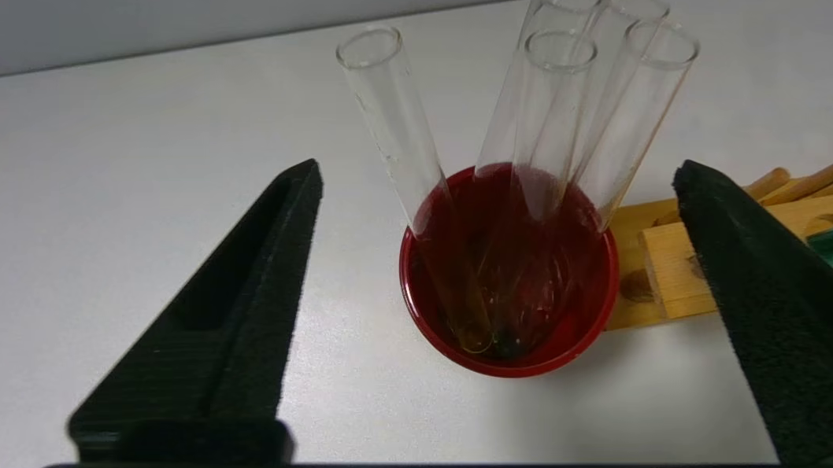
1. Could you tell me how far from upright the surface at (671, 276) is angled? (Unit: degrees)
87 degrees
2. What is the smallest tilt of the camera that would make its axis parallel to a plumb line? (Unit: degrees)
15 degrees
